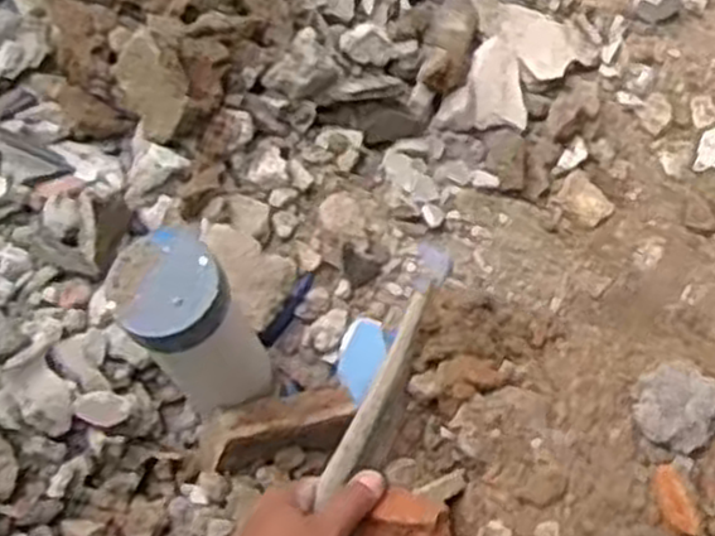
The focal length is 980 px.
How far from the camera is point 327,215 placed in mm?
1442

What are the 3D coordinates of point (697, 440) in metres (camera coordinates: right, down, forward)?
(0.206, 0.105, 0.586)

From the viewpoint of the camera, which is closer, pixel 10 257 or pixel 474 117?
pixel 10 257

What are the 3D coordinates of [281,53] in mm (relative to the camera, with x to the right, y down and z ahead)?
(-112, -318, 1465)

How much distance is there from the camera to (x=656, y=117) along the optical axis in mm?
1690

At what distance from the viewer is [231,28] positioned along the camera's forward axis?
4.649 feet

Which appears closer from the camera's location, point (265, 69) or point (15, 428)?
point (15, 428)

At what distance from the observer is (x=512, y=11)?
5.431 feet

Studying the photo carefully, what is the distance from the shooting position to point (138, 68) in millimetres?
1364

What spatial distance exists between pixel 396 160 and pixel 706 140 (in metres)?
0.55

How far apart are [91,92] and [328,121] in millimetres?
352

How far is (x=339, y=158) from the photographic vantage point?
59.79 inches

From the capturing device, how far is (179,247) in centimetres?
104.0

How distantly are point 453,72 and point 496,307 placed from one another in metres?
0.94

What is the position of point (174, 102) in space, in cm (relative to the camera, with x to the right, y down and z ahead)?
(-24.9, -22.5, 135.5)

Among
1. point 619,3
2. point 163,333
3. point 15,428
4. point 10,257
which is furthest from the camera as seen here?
point 619,3

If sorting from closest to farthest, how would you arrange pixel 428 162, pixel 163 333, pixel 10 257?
pixel 163 333 < pixel 10 257 < pixel 428 162

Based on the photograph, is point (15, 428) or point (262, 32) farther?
point (262, 32)

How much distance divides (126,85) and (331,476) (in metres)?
0.89

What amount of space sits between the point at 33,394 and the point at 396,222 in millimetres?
595

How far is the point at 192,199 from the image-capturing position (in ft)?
4.61

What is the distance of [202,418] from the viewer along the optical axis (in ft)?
4.32

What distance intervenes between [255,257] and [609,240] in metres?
0.61
